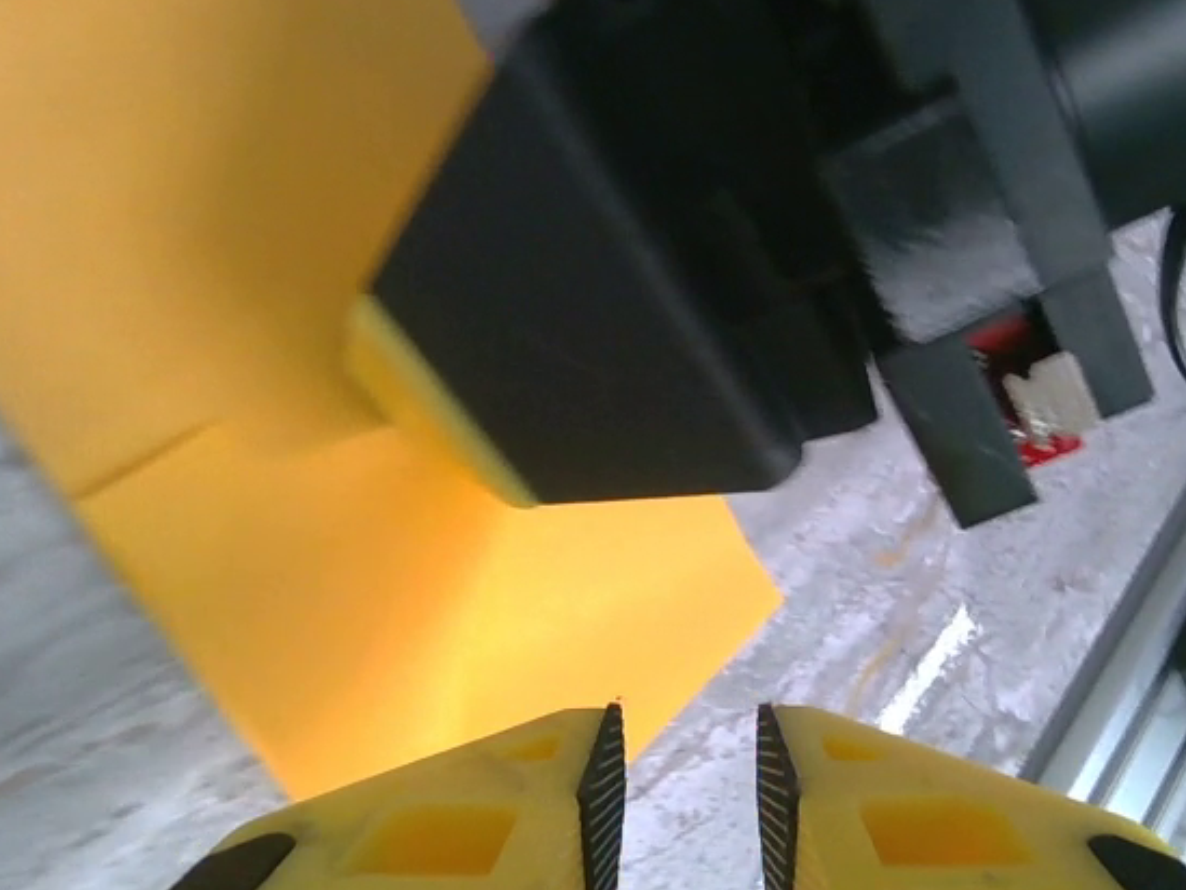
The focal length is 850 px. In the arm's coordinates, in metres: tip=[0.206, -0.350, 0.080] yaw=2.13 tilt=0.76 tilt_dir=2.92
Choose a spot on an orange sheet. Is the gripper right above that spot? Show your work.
Orange sheet: at (219, 98)
Spot straight below the gripper: (478, 653)
Gap right in the image ≈ -0.044 m
Gap up in the image ≈ 0.089 m
Image right, in the arm's axes = (cos(yaw), sin(yaw)) = (cos(2.13), sin(2.13)) = (-0.531, 0.848)
Image up, in the arm's axes = (-sin(yaw), cos(yaw)) = (-0.848, -0.531)
Move = gap right × image right + gap up × image up = -0.044 × (-0.531, 0.848) + 0.089 × (-0.848, -0.531) = (-0.052, -0.085) m
New position = tip + move = (0.206, -0.350) + (-0.052, -0.085) = (0.154, -0.435) m
Distance to move = √((-0.052)² + (-0.085)²) = 0.100 m
Lined up (within 0.02 m)? 0.100 ≥ 0.02, so no
